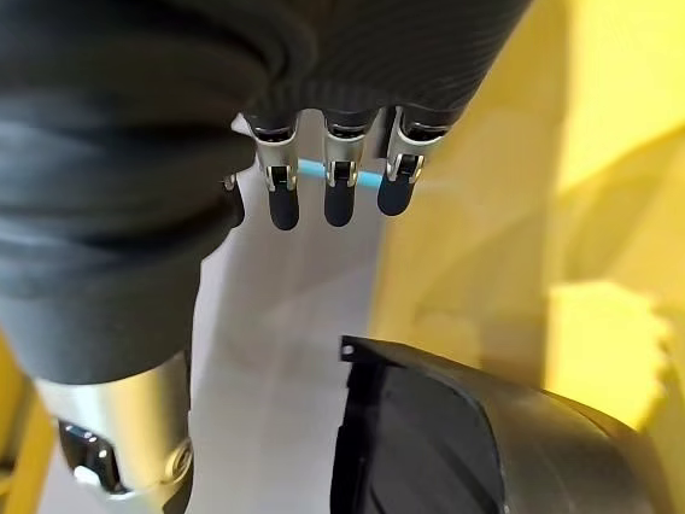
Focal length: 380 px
How long would a straight line from the spot at x=276, y=211 to the spot at x=643, y=433 be, in inches? Round it.
Answer:
6 in
How long would a straight line from the spot at x=536, y=322 to the spot at x=460, y=69 be, in inches? Round it.
Answer:
6 in
How long would a straight line from the spot at x=633, y=142 to the spot at x=639, y=403 be, in inches? Round it.
Answer:
4 in
